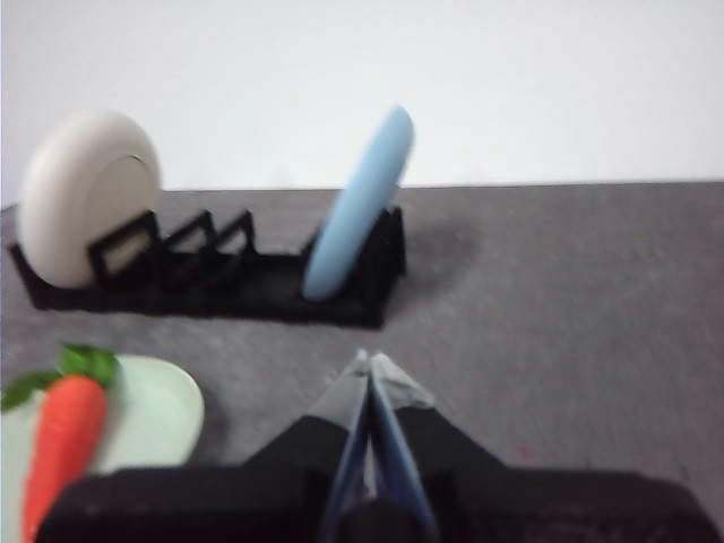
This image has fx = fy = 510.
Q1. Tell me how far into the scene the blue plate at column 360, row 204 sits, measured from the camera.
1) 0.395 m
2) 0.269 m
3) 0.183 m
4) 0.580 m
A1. 1)

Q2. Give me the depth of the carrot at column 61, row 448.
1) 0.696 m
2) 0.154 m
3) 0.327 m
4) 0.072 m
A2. 3)

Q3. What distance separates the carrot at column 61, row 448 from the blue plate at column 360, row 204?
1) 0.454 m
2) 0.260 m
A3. 2)

